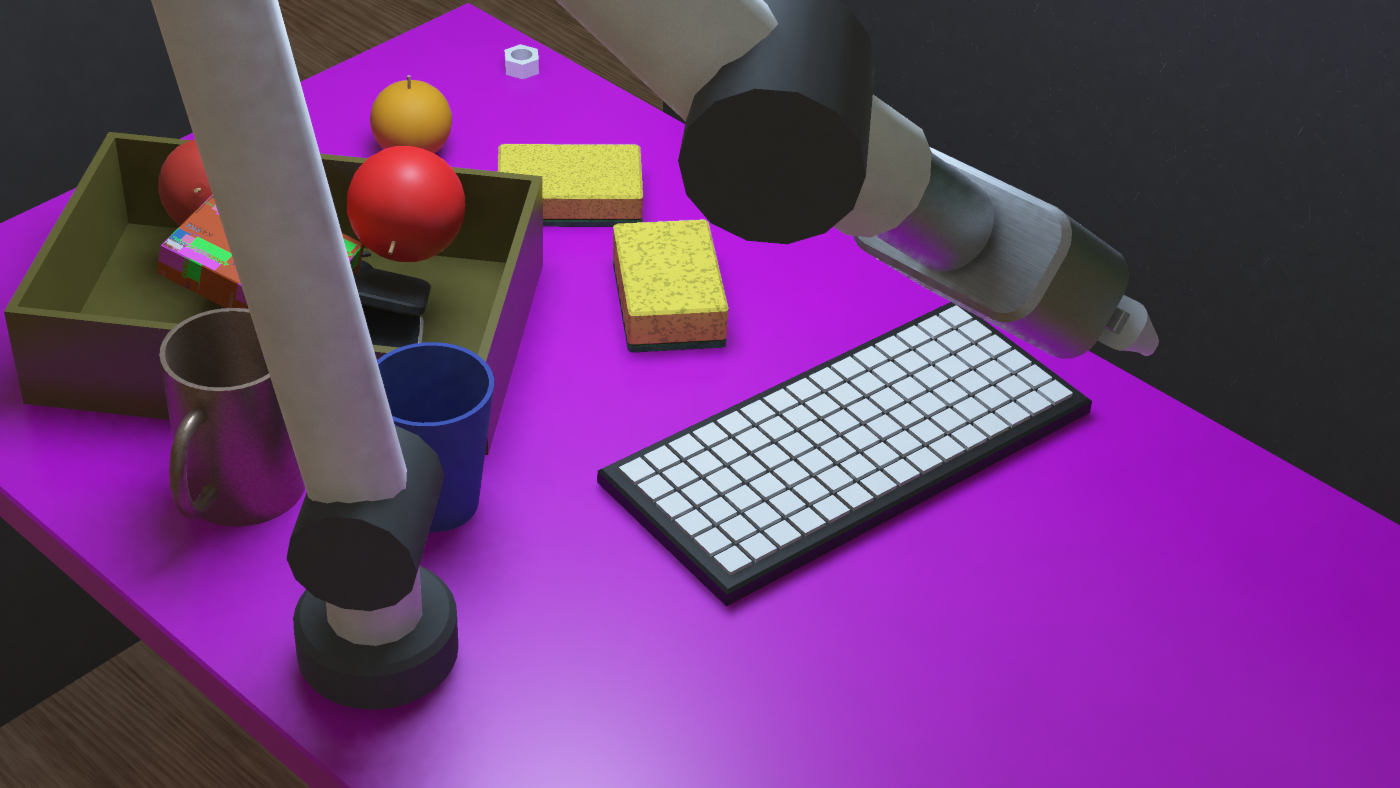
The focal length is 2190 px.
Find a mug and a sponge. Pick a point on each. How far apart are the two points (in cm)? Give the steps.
Mug: at (226, 425), depth ≈ 126.6 cm
Sponge: at (669, 286), depth ≈ 145.9 cm
Gap across the image ≈ 26.9 cm
Depth gap = 145.9 - 126.6 = 19.3 cm
Distance = sqrt(gap across the image^2 + depth gap^2) = sqrt(26.9^2 + 19.3^2) = 33.1 cm
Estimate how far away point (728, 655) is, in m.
1.255
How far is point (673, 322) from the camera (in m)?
1.444
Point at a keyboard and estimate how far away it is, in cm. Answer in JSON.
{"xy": [840, 449], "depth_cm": 136.7}
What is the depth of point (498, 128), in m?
1.653
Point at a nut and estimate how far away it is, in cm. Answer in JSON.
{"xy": [521, 61], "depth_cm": 170.0}
